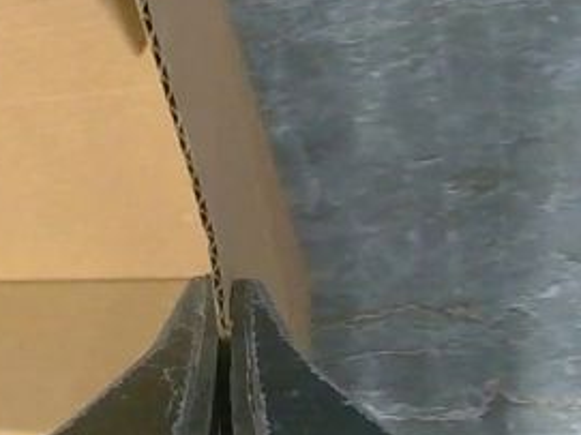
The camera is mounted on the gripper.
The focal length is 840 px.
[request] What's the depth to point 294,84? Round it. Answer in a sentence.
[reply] It's about 30cm away.
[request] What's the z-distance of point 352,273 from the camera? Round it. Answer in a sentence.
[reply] It's 28cm away.
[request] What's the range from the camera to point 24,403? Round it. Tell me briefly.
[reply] Somewhere near 27cm.
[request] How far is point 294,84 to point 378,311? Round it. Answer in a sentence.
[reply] My estimate is 8cm.
